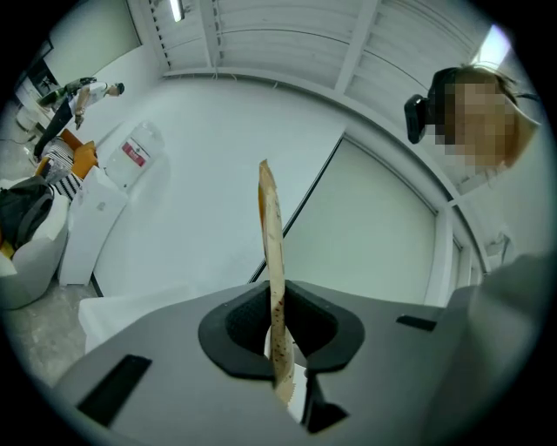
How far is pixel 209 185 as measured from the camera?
28.19 inches

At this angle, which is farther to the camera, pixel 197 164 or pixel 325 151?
pixel 325 151

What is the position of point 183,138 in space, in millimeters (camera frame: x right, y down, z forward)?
(-772, -684, 838)

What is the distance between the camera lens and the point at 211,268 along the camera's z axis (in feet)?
1.893

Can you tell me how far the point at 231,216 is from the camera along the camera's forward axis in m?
0.667

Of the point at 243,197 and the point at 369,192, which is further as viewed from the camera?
the point at 369,192

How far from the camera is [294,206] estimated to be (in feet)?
2.335

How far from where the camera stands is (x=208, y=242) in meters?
0.615

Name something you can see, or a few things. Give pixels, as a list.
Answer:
- pouch [271, 244]

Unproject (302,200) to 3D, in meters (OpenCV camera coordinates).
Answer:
(0.150, -0.121, 0.767)

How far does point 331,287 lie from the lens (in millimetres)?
728

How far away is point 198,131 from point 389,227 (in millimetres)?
1784

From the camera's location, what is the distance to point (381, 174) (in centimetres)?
109.1

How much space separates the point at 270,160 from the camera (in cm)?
80.2

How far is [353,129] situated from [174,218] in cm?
170.4

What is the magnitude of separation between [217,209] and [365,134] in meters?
1.515

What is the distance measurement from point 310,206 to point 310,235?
0.210m

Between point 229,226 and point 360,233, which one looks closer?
point 229,226
